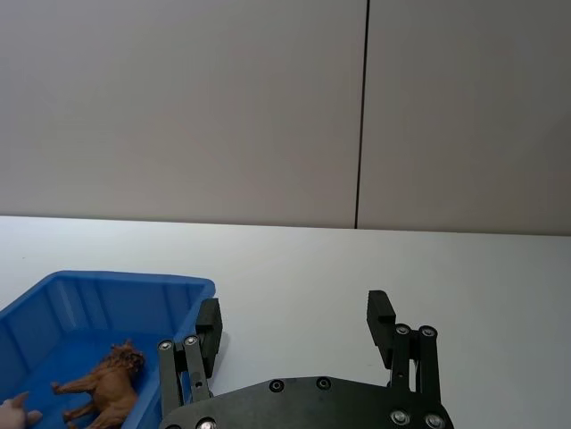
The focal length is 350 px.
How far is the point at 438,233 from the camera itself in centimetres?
55.5

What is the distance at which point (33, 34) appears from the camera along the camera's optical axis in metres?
0.534

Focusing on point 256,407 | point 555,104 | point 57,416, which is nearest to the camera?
point 256,407

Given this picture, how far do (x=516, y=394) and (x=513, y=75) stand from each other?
1.265 ft

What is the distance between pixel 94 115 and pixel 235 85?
0.818ft

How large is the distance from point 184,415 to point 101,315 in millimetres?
313

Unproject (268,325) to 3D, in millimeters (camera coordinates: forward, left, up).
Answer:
(381, 17, -120)

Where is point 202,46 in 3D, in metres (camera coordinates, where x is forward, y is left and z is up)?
(0.508, 0.118, 0.245)

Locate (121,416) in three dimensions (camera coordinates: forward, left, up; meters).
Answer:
(0.263, 0.123, -0.152)

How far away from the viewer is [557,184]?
1.643 ft

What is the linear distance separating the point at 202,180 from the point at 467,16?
0.446m

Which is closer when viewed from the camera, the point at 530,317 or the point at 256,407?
the point at 256,407

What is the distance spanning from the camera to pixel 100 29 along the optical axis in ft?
1.709

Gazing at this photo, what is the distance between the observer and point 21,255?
533 mm

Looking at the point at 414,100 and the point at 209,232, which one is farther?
the point at 209,232

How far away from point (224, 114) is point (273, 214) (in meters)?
0.182

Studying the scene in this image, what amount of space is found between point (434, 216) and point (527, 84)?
21.6 cm

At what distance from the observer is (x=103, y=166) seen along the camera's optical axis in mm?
613

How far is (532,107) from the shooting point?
46.7 centimetres

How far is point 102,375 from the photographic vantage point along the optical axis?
0.946 ft

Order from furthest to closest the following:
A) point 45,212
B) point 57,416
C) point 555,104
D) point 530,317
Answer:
point 45,212 → point 555,104 → point 530,317 → point 57,416

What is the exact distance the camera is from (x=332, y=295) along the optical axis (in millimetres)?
426

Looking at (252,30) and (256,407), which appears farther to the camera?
(252,30)
